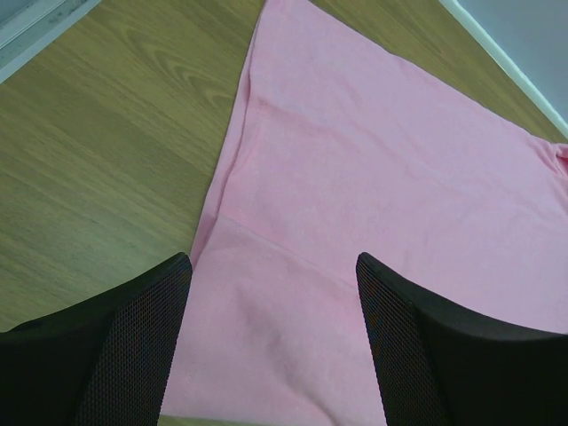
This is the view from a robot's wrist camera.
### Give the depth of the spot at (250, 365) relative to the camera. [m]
0.228 m

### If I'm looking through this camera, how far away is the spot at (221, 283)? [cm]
23.2 cm

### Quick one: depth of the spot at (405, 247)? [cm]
31.1 cm

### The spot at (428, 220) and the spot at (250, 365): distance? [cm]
21.1 cm

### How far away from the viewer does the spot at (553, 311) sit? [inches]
15.3 in

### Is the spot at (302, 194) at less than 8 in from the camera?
no

